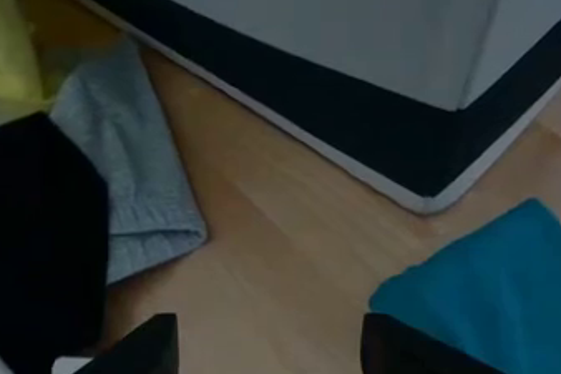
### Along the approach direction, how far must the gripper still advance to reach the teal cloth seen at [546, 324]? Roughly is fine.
approx. 8 centimetres

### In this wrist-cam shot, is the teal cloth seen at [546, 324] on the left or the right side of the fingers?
right

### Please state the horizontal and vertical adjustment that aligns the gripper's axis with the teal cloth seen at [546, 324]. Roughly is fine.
11 centimetres to the right, 4 centimetres down

